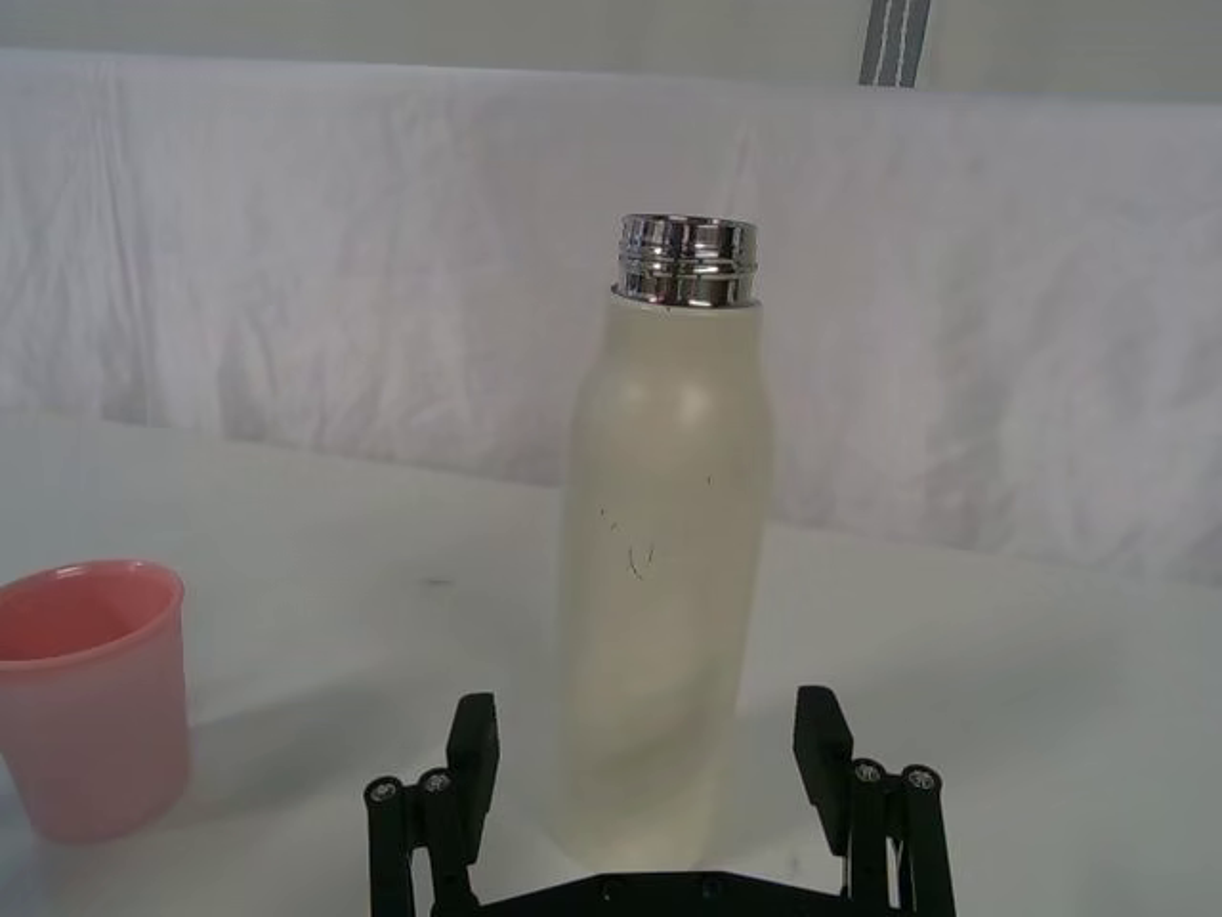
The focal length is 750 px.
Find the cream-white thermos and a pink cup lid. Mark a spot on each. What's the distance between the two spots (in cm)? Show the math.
Cream-white thermos: pixel (659, 572), depth ≈ 21.8 cm
Pink cup lid: pixel (84, 692), depth ≈ 24.6 cm
Offset across the image ≈ 19.3 cm
Depth offset = 24.6 - 21.8 = 2.8 cm
Straight-line distance = √(offset across the image² + depth offset²) = √(19.3² + 2.8²) = 19.5 cm
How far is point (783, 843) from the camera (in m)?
0.29
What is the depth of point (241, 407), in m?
0.70
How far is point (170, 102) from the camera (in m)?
0.62
